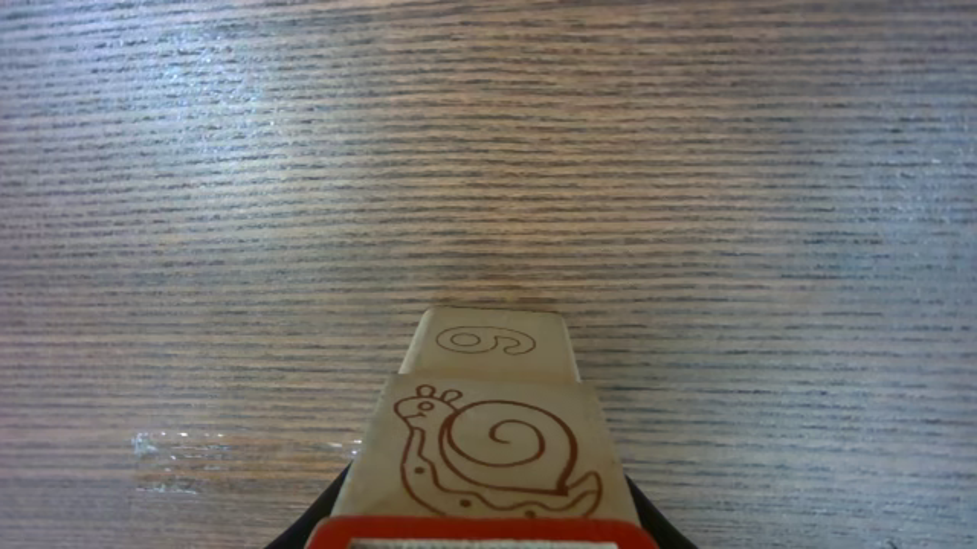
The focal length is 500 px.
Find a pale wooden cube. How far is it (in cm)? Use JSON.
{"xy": [480, 343], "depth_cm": 9.0}
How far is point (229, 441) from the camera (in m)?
0.123
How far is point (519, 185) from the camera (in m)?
0.099
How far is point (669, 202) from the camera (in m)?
0.097
